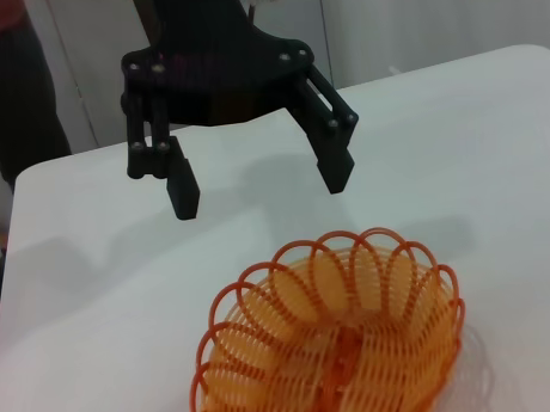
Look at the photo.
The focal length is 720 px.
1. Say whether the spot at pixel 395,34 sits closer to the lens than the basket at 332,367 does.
No.
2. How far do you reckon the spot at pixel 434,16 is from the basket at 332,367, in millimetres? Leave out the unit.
990
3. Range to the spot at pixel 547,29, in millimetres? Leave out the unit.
910
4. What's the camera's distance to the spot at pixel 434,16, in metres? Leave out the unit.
1.277
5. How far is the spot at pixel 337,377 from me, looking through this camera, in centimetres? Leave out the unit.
41.2
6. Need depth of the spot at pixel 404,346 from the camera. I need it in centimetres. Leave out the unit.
41.1
